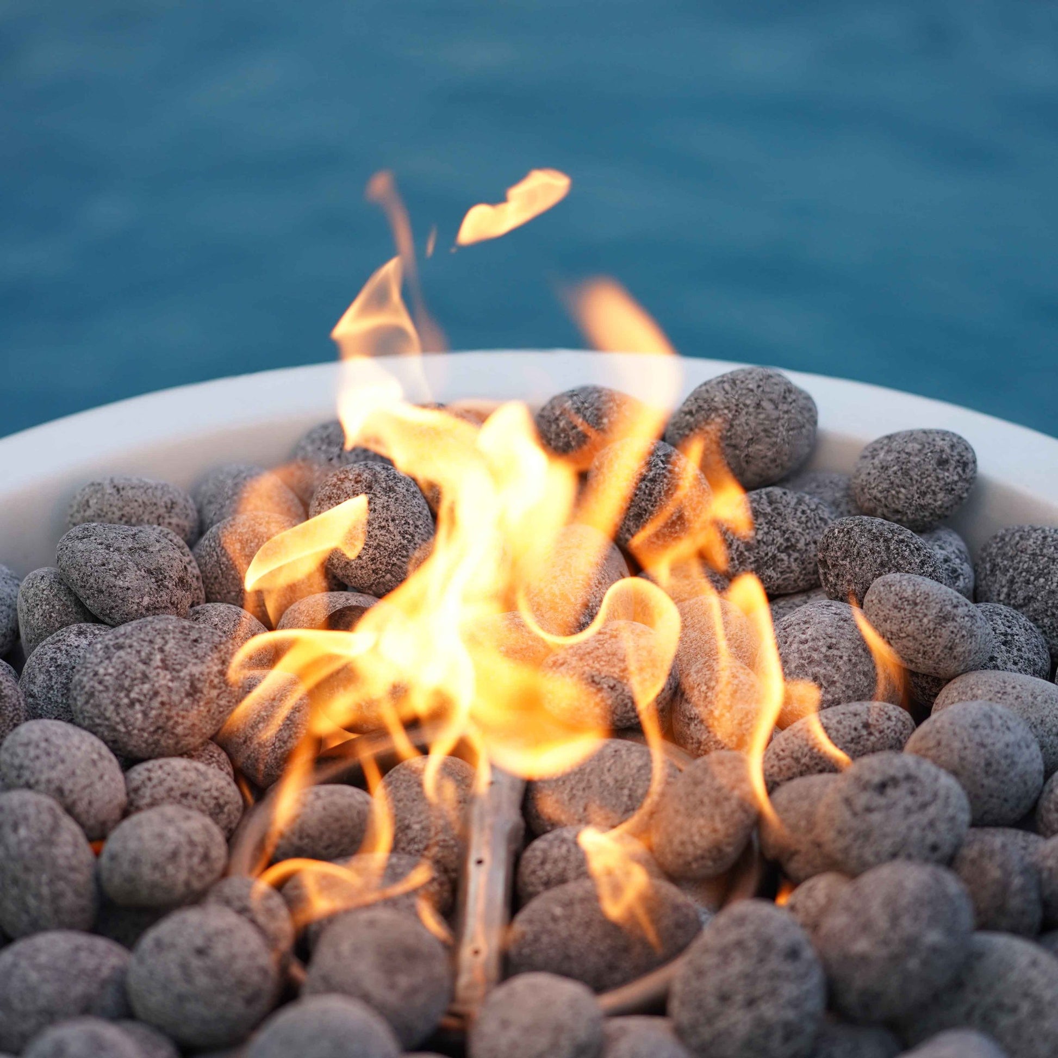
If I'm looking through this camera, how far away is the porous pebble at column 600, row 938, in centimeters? That's 69.9 cm.
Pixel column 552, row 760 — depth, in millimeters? Looks like 779 mm.
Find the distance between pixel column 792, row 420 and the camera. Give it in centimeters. 92.1 cm or so.
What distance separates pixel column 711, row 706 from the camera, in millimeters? Looks like 798 mm.
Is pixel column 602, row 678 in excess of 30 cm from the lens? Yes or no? Yes.
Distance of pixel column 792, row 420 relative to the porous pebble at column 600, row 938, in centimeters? ~31.9 cm
